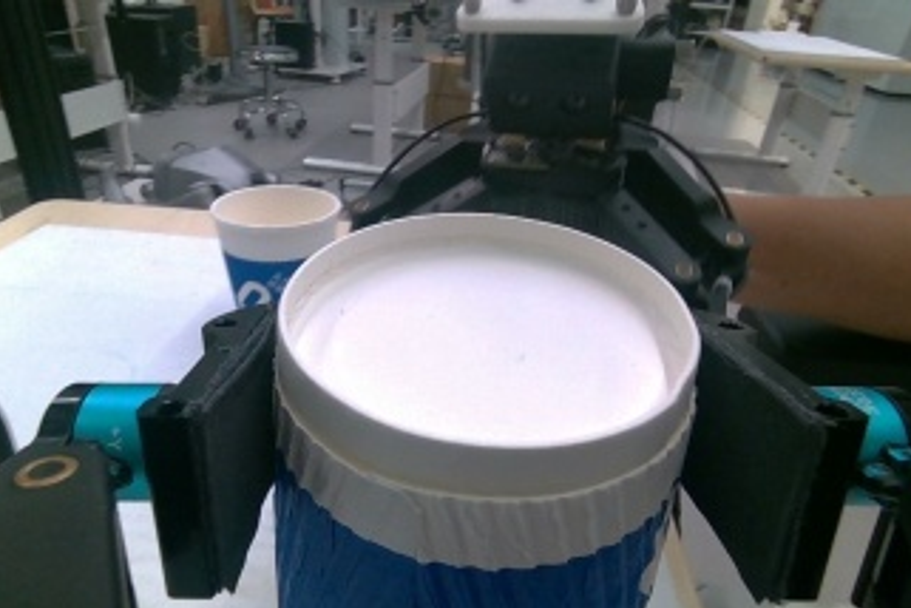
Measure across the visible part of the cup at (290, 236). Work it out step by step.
Actual span ≈ 6.8 cm
Opposite edges: (225, 254), (335, 225)
Span in the image = √((335 - 225)² + (254 - 225)²) = 114 px
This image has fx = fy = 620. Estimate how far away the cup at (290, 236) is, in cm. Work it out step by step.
Depth = focal length × actual span / span in the image = 620 × 6.8 / 114 = 37.0 cm
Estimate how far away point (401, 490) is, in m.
0.074
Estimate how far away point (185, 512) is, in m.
0.077
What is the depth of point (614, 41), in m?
0.177
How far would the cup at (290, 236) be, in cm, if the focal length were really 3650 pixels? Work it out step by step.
Depth = focal length × actual span / span in the image = 3650 × 6.8 / 114 = 217.7 cm
